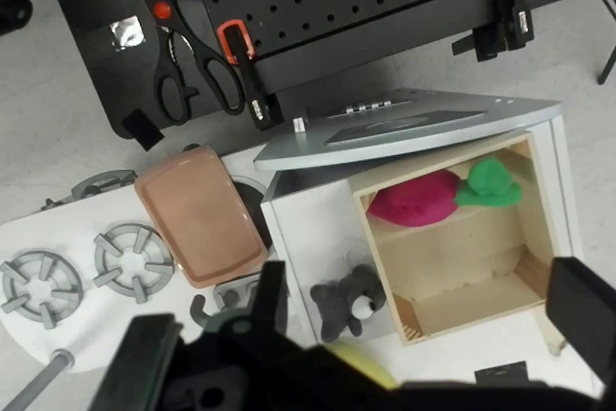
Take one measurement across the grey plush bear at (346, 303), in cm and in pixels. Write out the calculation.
Physical size ≈ 5.7 cm
Edges: (319, 310), (384, 294)
Size in the image = √((384 − 319)² + (310 − 294)²) = 67 px
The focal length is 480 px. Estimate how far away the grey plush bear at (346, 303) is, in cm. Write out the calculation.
Distance = focal length × physical size / size in the image = 480 × 5.7 / 67 = 40.8 cm
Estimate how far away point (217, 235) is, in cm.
82.0
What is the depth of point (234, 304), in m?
0.82
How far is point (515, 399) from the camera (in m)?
0.09
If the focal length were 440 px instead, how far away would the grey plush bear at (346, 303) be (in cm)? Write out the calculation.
Distance = focal length × physical size / size in the image = 440 × 5.7 / 67 = 37.4 cm
